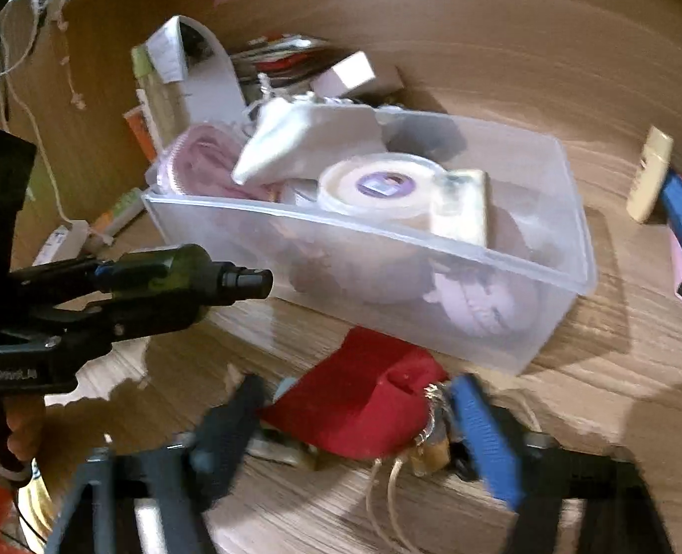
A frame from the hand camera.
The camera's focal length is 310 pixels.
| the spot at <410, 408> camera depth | 0.098 m |
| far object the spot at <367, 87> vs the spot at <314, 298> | the spot at <367, 87> |
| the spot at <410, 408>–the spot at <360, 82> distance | 0.280 m |
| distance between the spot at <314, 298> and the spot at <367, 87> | 0.225 m |
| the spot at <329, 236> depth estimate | 0.125 m |
